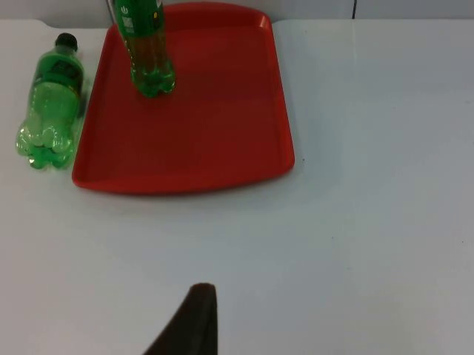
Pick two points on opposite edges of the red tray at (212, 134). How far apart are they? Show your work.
Real size: about 25.5 cm
Opposite edges: (89, 104), (282, 91)
Apparent size = sqrt((282 - 89)^2 + (104 - 91)^2) = 193 px
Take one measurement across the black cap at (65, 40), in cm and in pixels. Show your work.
Real size: about 2.7 cm
Opposite edges: (57, 38), (76, 43)
Apparent size = sqrt((76 - 57)^2 + (43 - 38)^2) = 20 px
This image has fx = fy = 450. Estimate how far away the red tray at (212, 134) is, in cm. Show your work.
Distance from the camera = focal length * real size / apparent size = 450 * 25.5 / 193 = 59.5 cm
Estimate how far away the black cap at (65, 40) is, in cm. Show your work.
Distance from the camera = focal length * real size / apparent size = 450 * 2.7 / 20 = 60.8 cm
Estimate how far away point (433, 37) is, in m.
0.67
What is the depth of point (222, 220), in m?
0.48
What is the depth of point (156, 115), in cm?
59.0
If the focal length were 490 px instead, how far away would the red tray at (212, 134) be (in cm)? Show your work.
Distance from the camera = focal length * real size / apparent size = 490 * 25.5 / 193 = 64.7 cm
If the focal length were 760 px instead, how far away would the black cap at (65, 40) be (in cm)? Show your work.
Distance from the camera = focal length * real size / apparent size = 760 * 2.7 / 20 = 102.6 cm
